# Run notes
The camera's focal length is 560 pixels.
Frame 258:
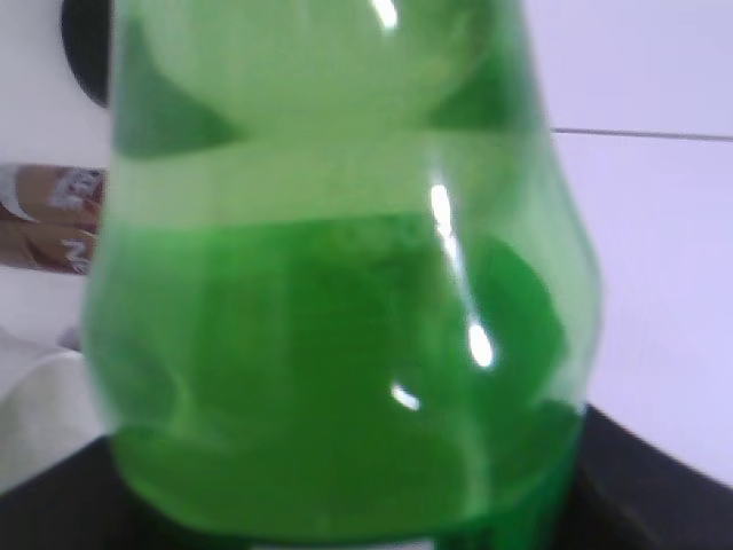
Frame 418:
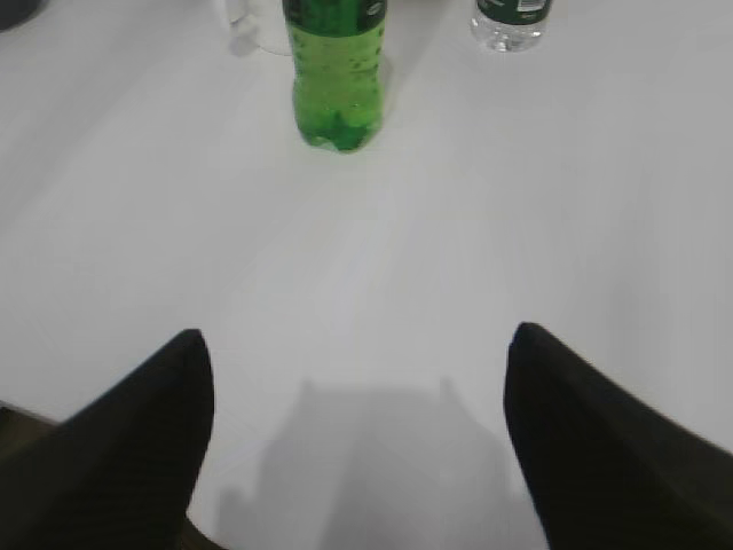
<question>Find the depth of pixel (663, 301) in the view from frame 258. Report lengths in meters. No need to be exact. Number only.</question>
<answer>0.42</answer>
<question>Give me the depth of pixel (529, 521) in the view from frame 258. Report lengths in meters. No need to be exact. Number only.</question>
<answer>0.08</answer>
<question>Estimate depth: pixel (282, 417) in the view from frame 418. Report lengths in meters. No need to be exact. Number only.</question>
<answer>0.29</answer>
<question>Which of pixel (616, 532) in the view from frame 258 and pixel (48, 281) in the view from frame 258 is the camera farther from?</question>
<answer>pixel (48, 281) in the view from frame 258</answer>
